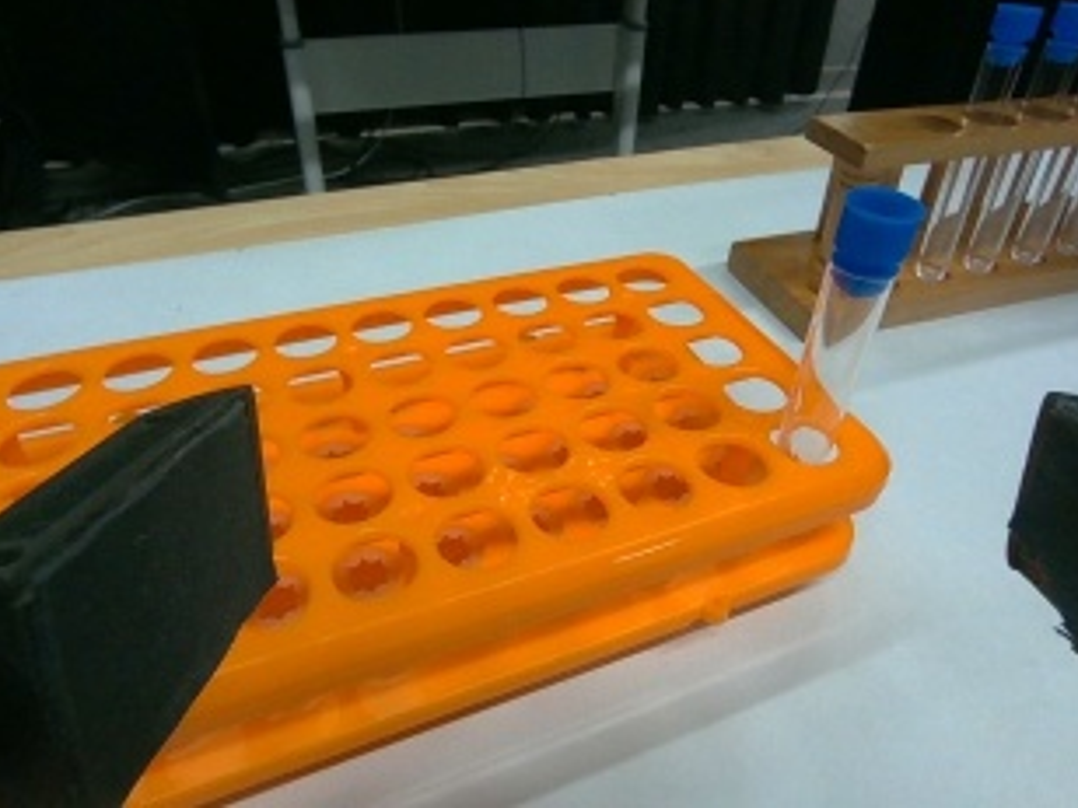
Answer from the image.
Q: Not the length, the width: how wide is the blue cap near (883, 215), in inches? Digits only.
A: 0.6
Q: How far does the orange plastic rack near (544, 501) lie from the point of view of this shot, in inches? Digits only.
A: 7.1
